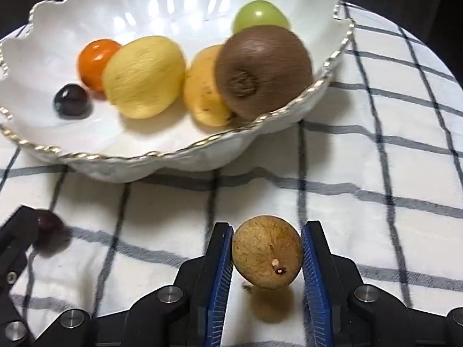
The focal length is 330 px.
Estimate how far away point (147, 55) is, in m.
0.20
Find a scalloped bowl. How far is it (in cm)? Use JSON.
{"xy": [47, 34], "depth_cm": 24.8}
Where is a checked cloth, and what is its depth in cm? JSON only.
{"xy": [395, 152], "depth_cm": 22.5}
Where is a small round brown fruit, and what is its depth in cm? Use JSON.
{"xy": [267, 251], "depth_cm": 10.2}
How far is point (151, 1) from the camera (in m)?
0.32
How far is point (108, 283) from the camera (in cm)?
16.1
